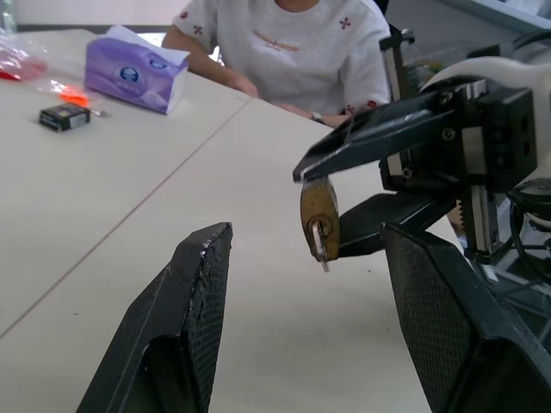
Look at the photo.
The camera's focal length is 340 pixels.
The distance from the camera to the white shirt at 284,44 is 82.2 centimetres.
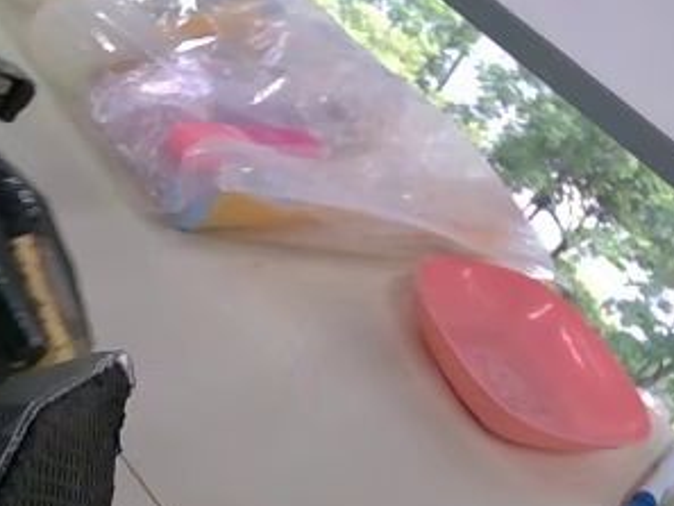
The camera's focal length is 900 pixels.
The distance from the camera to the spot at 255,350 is 43.9 centimetres.
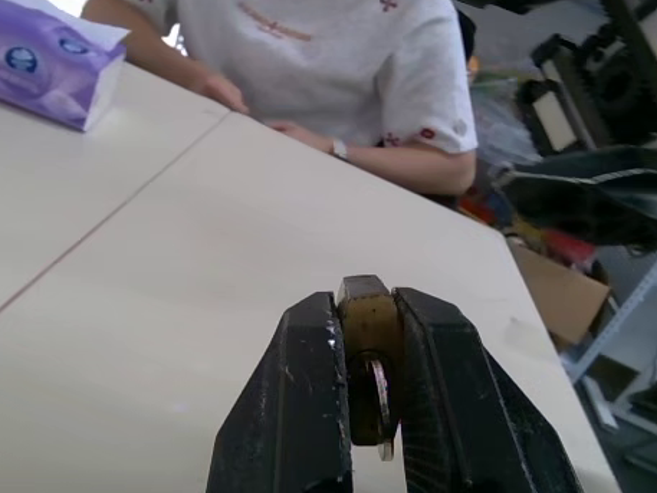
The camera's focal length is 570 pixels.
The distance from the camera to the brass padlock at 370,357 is 8.8 centimetres.
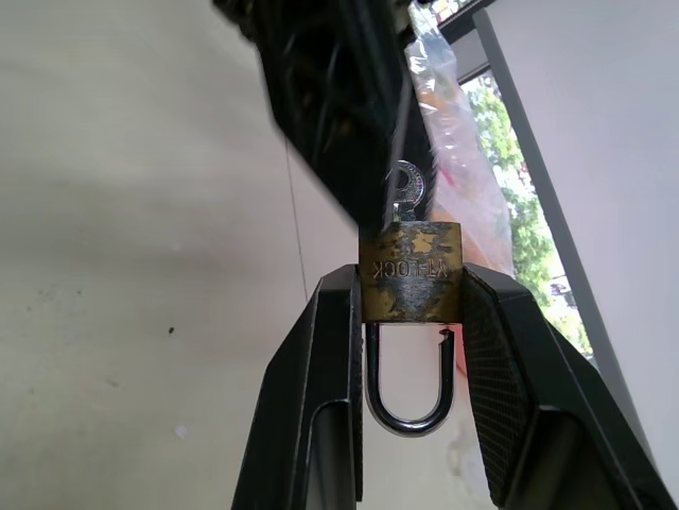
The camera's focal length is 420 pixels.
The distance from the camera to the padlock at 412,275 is 9.5 centimetres.
